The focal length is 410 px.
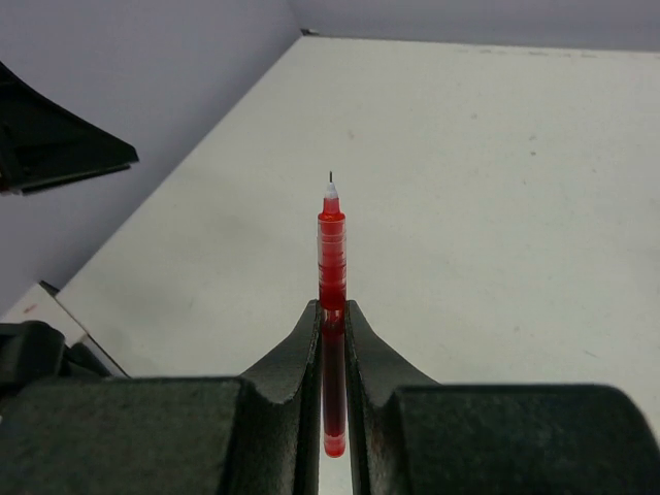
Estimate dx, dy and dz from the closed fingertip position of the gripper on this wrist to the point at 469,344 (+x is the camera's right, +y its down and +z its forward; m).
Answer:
(0.129, 0.071, 0.244)

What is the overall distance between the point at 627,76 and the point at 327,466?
585mm

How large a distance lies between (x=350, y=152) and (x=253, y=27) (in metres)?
0.428

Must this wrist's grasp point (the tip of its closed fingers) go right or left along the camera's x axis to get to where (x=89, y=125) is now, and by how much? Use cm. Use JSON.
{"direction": "left", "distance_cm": 17.7}

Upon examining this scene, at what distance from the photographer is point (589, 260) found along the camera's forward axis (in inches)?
15.72

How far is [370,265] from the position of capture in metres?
0.483

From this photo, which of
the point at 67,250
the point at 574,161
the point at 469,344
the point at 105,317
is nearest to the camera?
the point at 469,344

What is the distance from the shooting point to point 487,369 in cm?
37.5

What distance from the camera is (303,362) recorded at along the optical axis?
0.305 ft

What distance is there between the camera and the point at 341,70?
29.23 inches

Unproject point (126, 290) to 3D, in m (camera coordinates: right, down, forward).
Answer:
(-0.318, 0.055, 0.605)

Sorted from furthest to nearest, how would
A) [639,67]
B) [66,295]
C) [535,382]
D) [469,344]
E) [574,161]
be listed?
1. [66,295]
2. [639,67]
3. [574,161]
4. [469,344]
5. [535,382]

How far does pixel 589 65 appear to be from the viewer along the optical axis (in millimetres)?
544

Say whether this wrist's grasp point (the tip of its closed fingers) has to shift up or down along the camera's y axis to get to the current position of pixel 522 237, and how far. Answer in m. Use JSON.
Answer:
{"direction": "up", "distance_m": 0.035}

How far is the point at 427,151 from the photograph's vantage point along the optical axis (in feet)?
1.826

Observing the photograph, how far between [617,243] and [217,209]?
529 mm

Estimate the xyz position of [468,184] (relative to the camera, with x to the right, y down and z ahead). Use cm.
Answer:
(16.2, -8.6, 50.2)

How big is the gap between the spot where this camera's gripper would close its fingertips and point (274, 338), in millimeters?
340

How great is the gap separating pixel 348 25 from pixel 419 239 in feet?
1.872

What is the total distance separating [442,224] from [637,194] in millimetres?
202

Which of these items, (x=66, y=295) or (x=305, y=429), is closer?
(x=305, y=429)

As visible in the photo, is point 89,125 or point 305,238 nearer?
point 89,125

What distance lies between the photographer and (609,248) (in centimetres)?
39.9

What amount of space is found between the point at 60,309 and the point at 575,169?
0.743m

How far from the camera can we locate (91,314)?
603mm

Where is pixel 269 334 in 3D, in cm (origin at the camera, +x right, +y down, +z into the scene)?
(-8.0, 9.5, 47.7)

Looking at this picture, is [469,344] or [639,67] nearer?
[469,344]
